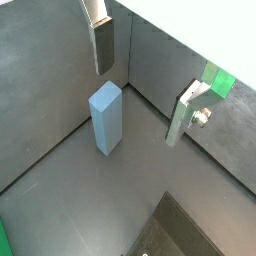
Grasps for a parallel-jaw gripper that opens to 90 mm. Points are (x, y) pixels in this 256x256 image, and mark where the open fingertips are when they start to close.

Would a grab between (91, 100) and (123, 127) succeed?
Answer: Yes

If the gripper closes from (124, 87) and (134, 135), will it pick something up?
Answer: No

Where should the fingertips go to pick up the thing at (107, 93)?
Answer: [[87, 122], [126, 105]]

